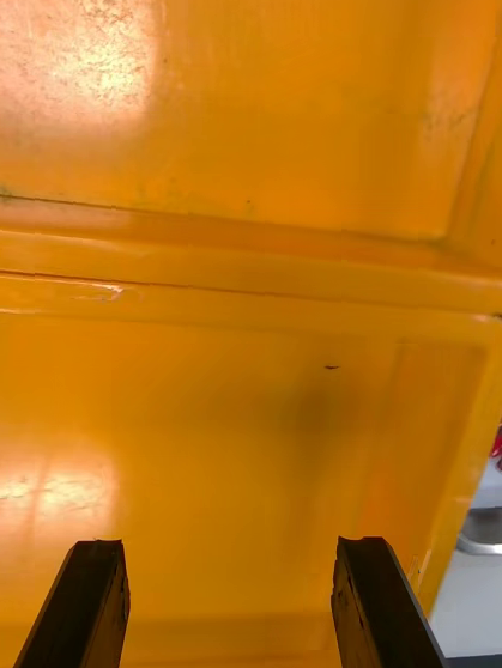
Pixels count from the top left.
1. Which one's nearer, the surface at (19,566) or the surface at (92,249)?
The closer one is the surface at (92,249).
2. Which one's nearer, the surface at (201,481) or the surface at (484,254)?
The closer one is the surface at (484,254).
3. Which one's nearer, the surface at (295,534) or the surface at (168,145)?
The closer one is the surface at (168,145).
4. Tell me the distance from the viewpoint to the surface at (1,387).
Its depth is about 234 millimetres.
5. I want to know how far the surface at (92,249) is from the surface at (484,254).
I get 179 millimetres.
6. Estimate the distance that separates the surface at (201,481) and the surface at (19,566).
Straight line: 119 millimetres.
